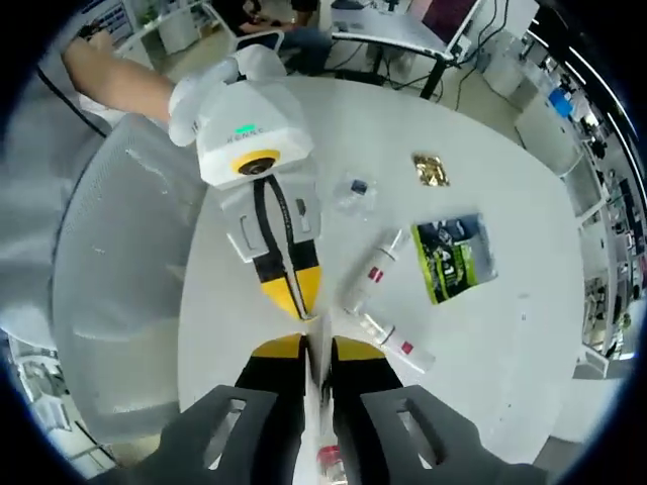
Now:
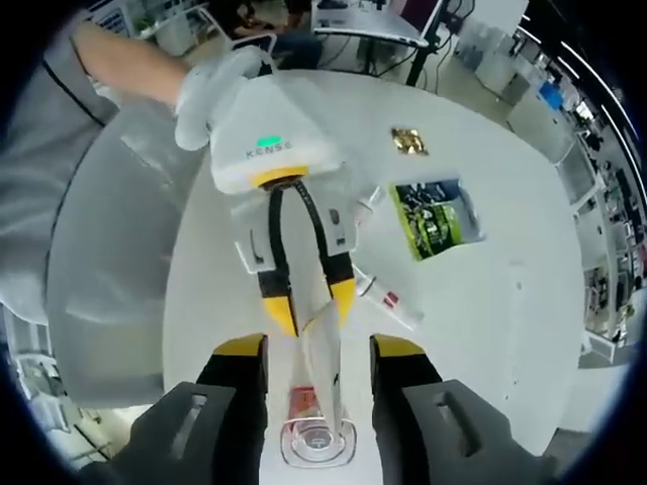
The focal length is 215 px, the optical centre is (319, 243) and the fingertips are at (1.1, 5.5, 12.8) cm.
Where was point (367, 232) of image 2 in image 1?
[388, 282]
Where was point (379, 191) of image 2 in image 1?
[401, 234]
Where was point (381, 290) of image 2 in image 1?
[399, 339]
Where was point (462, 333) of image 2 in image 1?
[467, 370]
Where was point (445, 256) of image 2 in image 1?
[459, 298]
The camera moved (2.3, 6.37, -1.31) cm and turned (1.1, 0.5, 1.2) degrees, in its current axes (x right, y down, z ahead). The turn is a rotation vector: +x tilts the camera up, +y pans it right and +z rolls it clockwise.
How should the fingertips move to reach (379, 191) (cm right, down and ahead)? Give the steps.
In image 1: (401, 234)
Lens distortion: small
With the camera's turn undone = (401, 234) rotated by (-1.1, -0.5, -1.2) degrees = (399, 236)
Parallax in y = 236 - 191 = 45 px
Pixels from centre = 236 - 243 = -7 px
Depth = (focal length * move down - pixels from centre * move ahead) / parallax = (215 * 6.37 - (-7) * (-1.31)) / 45 = (1369.55 - 9.17) / 45 = 1360.38 / 45 = 30.2 cm
Right of the camera: about 8.8 cm
Down from the camera: about -7.7 cm
Offset = (right, down, depth) - fingertips = (8.8, -7.7, 30.2) - (1.1, 5.5, 12.8) = (7.7, -13.2, 17.4) cm
Between the fingers? no
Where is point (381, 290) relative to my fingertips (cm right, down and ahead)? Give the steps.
In image 1: (399, 339)
Lens distortion: too large to triangulate
Estimated depth: about 23.3 cm
Right of the camera: about 7.0 cm
Down from the camera: about 5.3 cm
Offset = (right, down, depth) - fingertips = (7.0, 5.3, 23.3) - (1.1, 5.5, 12.8) = (5.9, -0.2, 10.5) cm
Between the fingers? no
